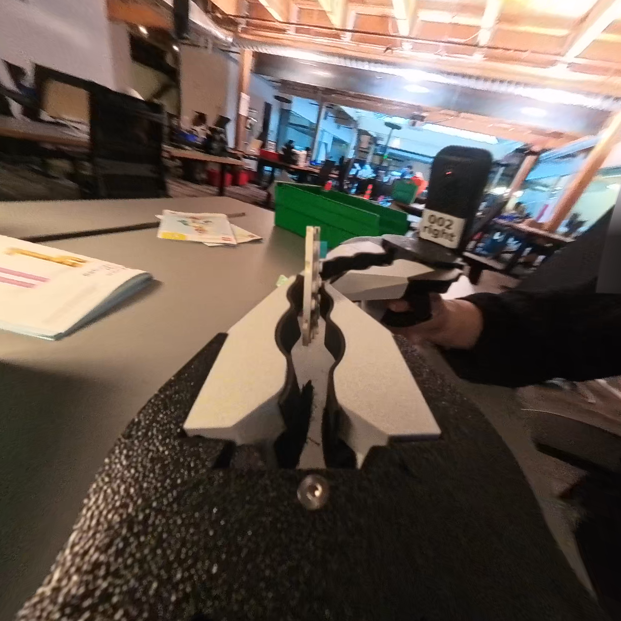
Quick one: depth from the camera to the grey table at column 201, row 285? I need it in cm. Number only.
33
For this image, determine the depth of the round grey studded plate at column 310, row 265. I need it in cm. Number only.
11
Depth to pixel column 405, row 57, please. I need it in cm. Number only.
444
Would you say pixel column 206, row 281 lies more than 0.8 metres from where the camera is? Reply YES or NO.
NO.
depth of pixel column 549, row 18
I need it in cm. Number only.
356
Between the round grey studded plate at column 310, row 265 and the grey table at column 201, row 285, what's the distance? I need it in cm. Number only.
26
